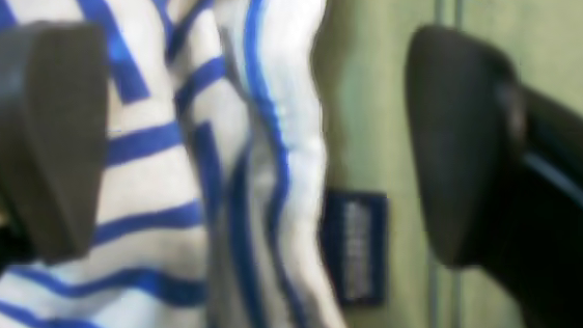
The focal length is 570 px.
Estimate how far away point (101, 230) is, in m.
0.123
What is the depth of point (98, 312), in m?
0.134
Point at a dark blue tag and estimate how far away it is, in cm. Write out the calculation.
Location: (353, 247)
Endpoints: (353, 191), (353, 305)
Size in the image = 305 − 191 = 114 px
True size ≈ 3.1 cm
Depth = focal length × true size / size in the image = 570 × 3.1 / 114 = 15.5 cm
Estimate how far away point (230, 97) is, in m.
0.147
